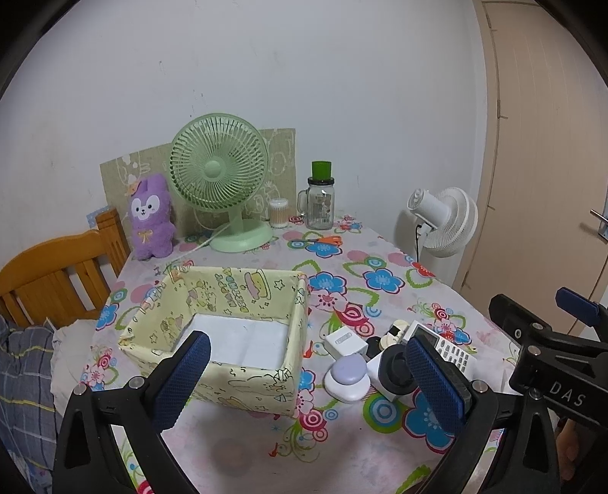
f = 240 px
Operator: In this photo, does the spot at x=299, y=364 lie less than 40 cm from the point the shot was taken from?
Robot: yes
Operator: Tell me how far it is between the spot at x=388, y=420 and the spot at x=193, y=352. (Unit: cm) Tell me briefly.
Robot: It's about 23.4 cm.
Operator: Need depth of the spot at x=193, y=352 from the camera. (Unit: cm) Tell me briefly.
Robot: About 8.6 cm.
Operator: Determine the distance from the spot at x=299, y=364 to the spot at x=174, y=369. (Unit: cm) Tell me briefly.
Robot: Straight line: 18.3 cm.
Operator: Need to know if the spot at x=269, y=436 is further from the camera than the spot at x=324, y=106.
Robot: no
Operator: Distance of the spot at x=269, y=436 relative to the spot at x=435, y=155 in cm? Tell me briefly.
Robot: That's roughly 108.0 cm.
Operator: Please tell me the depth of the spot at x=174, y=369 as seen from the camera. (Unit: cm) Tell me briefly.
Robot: 7.0 cm.
